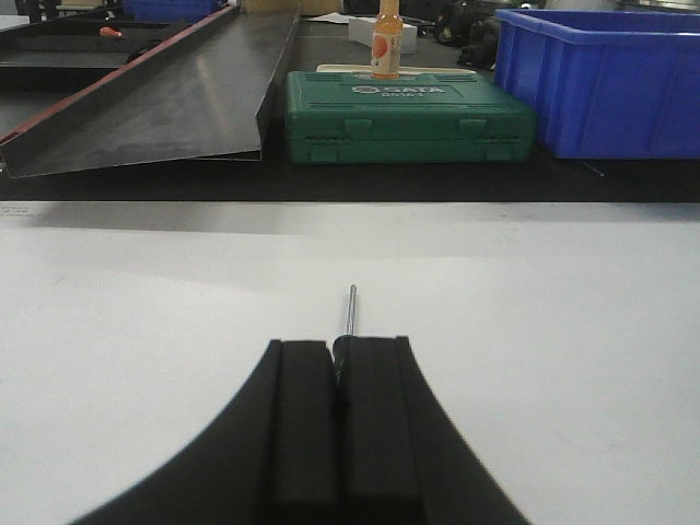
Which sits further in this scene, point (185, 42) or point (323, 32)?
point (323, 32)

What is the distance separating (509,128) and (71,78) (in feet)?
4.052

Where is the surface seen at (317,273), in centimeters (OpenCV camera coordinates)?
(-2.1, 3.6, 56.0)

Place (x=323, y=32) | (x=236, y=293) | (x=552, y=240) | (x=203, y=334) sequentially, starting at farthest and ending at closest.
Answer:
(x=323, y=32) > (x=552, y=240) > (x=236, y=293) > (x=203, y=334)

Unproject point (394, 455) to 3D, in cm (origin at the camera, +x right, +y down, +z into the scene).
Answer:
(0.8, 3.2, 7.9)

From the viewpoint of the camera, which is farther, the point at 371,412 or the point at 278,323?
the point at 278,323

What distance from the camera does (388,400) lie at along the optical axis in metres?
0.092

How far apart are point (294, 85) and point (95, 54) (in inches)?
63.20

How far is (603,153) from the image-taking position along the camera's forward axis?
0.776m

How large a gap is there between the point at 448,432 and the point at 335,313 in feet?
1.364

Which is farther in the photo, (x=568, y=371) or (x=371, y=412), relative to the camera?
(x=568, y=371)

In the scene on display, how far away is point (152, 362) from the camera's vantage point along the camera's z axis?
433 mm

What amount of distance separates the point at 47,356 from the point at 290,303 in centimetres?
20.5

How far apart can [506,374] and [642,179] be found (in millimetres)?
487

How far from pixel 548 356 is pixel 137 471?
325 mm

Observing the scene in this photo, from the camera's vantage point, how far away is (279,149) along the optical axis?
750 millimetres

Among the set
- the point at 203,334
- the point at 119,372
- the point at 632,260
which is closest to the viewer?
the point at 119,372

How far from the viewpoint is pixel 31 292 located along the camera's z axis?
51.6cm

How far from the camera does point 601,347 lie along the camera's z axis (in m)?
0.466

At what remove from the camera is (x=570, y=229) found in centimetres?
67.1

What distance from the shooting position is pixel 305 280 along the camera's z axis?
1.799 feet

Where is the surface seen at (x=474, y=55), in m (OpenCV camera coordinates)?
(0.369, -0.499, 1.469)

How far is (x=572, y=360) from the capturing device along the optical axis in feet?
1.474
